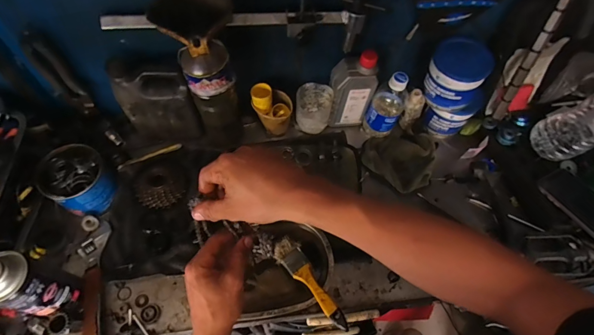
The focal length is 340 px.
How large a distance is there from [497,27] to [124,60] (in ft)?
2.098

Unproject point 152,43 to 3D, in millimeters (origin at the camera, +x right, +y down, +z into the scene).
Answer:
(-229, -196, 540)

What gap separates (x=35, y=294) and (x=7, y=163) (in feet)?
0.741

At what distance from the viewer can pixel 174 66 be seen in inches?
21.88

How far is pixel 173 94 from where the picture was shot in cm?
58.4

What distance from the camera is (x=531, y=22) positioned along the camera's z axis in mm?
566

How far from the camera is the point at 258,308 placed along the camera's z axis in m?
0.541

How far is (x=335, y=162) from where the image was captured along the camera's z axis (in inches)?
27.27

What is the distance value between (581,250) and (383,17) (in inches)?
20.19

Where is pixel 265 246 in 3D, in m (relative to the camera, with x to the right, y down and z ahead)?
(-0.053, 0.135, 0.583)

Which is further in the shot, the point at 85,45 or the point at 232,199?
the point at 85,45

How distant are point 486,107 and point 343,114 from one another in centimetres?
30.0

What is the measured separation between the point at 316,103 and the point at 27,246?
0.589 m

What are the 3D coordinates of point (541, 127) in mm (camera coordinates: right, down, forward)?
(483, -79, 675)

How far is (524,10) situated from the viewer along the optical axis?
0.568 meters

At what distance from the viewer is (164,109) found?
0.602m

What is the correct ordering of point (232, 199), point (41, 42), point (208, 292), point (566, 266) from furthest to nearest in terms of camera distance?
point (566, 266) → point (41, 42) → point (208, 292) → point (232, 199)

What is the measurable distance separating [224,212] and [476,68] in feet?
1.700

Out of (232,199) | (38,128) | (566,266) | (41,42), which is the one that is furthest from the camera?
(38,128)

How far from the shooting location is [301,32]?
51.2 centimetres

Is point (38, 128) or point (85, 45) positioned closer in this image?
point (85, 45)

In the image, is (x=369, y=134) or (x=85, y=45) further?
(x=369, y=134)

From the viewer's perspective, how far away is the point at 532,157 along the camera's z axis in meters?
0.673
